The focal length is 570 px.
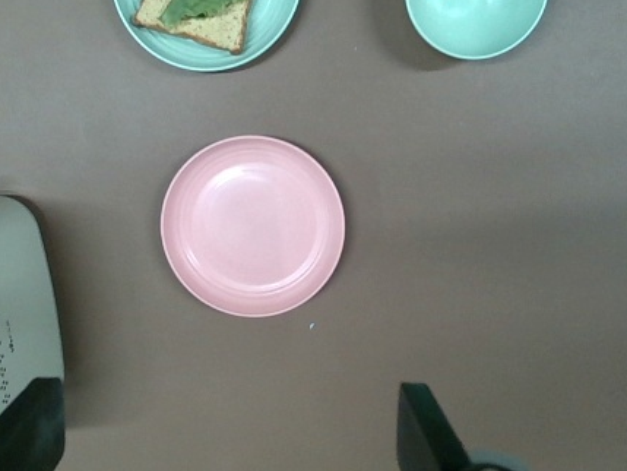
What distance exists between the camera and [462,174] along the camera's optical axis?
2.054ft

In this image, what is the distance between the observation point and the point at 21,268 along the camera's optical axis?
0.559m

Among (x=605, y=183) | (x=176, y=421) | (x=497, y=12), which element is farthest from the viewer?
(x=176, y=421)

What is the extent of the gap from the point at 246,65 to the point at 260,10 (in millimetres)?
58

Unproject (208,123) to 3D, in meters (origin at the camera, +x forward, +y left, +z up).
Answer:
(0.608, 0.116, 0.123)

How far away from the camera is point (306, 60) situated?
23.49 inches

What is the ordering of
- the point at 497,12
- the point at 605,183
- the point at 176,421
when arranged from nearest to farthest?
the point at 497,12, the point at 605,183, the point at 176,421

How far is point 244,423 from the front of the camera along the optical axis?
0.681 meters

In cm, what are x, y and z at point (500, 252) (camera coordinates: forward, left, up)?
(64.5, -20.5, -1.7)

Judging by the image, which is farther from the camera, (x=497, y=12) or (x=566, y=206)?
(x=566, y=206)

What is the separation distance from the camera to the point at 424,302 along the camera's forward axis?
0.655m

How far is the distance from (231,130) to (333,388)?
31.8cm

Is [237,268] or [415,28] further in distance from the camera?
[237,268]

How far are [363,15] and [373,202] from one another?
0.200 meters

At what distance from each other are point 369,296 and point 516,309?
0.165 meters

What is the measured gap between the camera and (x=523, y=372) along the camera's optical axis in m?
0.674

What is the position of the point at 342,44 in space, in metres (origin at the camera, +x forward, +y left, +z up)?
(0.594, -0.031, 0.203)

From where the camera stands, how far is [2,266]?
52.4 cm

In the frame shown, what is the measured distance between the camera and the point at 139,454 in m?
0.686

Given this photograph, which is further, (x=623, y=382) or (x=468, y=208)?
(x=623, y=382)

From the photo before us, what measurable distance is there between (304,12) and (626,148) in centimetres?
37.3

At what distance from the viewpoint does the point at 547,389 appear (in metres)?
0.679

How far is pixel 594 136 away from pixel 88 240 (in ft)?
1.861
